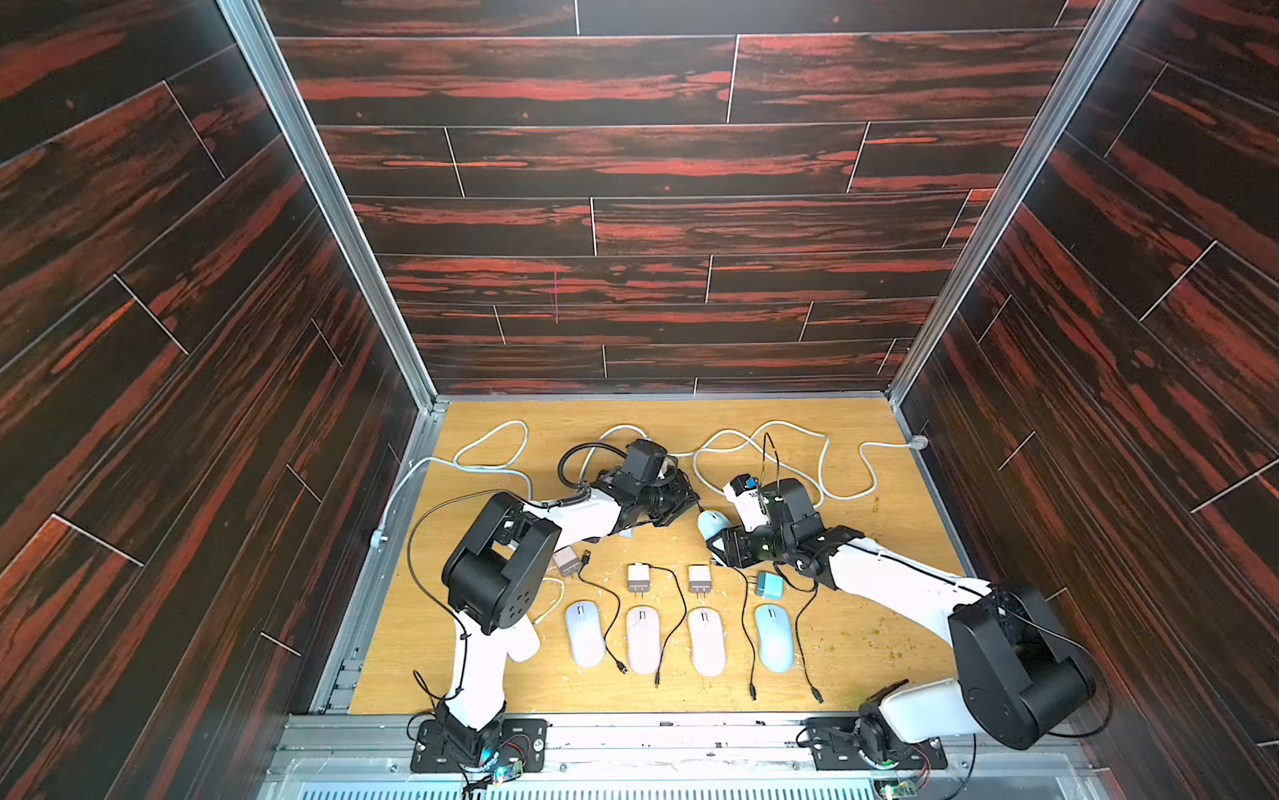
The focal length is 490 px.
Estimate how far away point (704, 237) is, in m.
0.93
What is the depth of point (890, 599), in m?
0.56
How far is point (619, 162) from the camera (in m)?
0.82
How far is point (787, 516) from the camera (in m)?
0.70
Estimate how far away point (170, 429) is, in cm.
57.9
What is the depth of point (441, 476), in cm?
109.7
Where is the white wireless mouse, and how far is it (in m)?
(531, 641), 0.850 m
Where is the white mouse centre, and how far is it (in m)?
(583, 619), 0.847 m
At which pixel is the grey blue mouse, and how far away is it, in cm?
(776, 646), 83.3 cm
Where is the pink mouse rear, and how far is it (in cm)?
(709, 653), 83.4 cm
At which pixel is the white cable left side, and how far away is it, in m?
(379, 538), 1.012 m
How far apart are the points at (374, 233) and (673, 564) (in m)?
0.85
